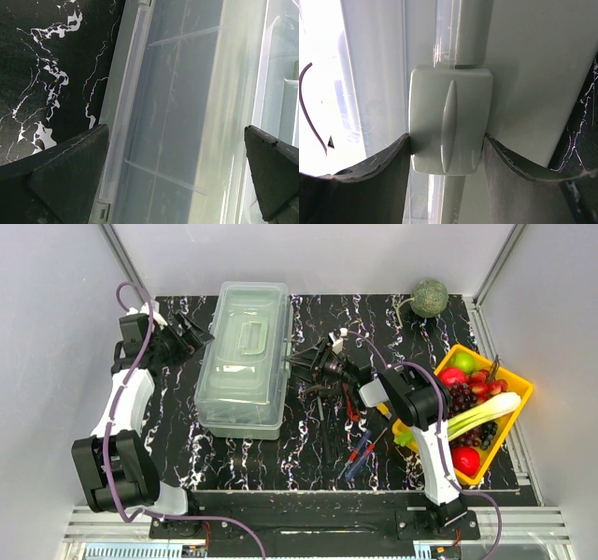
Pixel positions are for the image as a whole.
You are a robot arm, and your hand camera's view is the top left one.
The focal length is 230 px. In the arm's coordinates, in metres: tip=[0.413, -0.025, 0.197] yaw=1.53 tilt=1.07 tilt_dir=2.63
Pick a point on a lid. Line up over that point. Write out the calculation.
Lid: pixel (297, 27)
Spot straight below the gripper: (116, 122)
Gap right in the picture ≈ 0.137 m
Gap up in the picture ≈ 0.096 m
Picture right, in the arm's axes = (cos(yaw), sin(yaw)) = (cos(1.53), sin(1.53)) = (0.041, 0.999)
Picture up, in the arm's axes = (-sin(yaw), cos(yaw)) = (-0.999, 0.041)
Move = gap right × picture right + gap up × picture up = 0.137 × (0.041, 0.999) + 0.096 × (-0.999, 0.041) = (-0.090, 0.141) m
New position = tip + move = (0.413, -0.025) + (-0.090, 0.141) = (0.323, 0.116) m
Distance to move = √((-0.090)² + 0.141²) = 0.167 m
Lined up before moving (within 0.02 m)? 0.167 ≥ 0.02, so no
